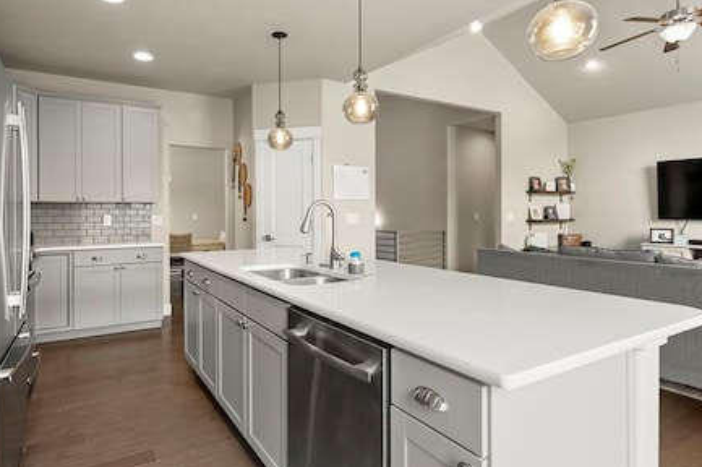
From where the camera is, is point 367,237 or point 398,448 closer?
point 398,448

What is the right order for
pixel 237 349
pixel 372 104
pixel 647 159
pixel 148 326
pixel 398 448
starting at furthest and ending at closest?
pixel 647 159 → pixel 148 326 → pixel 372 104 → pixel 237 349 → pixel 398 448

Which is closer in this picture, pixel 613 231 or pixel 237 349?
pixel 237 349

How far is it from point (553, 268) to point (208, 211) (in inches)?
241

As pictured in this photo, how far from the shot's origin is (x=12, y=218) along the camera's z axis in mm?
1663

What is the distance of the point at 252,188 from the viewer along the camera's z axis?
5.14 m

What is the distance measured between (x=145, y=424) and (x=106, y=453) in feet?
1.04

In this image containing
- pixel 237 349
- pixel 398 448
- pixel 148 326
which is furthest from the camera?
pixel 148 326

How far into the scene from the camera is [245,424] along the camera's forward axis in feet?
7.05

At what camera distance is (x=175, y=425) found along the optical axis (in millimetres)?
2538

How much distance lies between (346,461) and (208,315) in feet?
5.10

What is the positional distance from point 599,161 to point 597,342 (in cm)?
715

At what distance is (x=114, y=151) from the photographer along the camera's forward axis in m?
4.42

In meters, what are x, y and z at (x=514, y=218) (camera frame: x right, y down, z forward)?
(2.48, -0.25, 6.96)

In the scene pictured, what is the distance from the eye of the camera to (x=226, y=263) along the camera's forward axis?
2735 mm

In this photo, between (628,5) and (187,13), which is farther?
(628,5)

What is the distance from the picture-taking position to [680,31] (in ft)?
12.5

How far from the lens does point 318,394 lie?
5.05 feet

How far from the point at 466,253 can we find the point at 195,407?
21.1ft

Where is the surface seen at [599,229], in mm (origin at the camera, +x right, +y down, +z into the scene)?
(3927, -86, 7385)

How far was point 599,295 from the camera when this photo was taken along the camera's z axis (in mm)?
1770

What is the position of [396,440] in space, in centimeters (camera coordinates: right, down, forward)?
(12, 56, 124)

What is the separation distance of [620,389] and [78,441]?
255 centimetres
